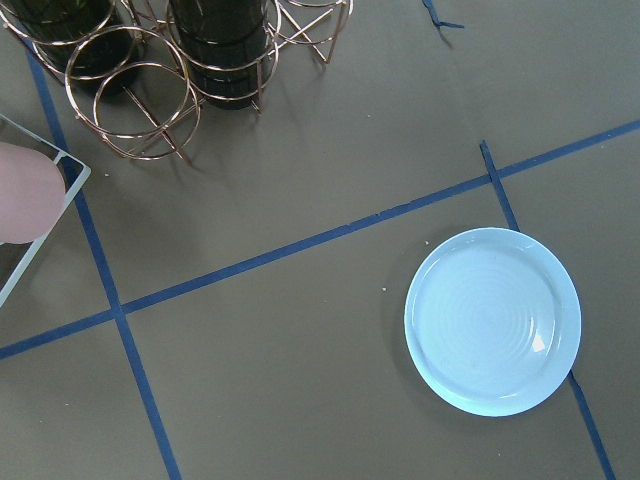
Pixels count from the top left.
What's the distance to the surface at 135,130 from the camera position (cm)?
Roughly 44.6 centimeters
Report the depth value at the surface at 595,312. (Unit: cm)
Roughly 49.0 centimeters
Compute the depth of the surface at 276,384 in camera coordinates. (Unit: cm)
Roughly 44.1 centimeters
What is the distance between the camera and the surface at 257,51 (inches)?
Roughly 14.6 inches
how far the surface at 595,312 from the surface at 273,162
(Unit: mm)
Roughly 371 millimeters
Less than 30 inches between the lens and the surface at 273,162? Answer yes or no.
Yes
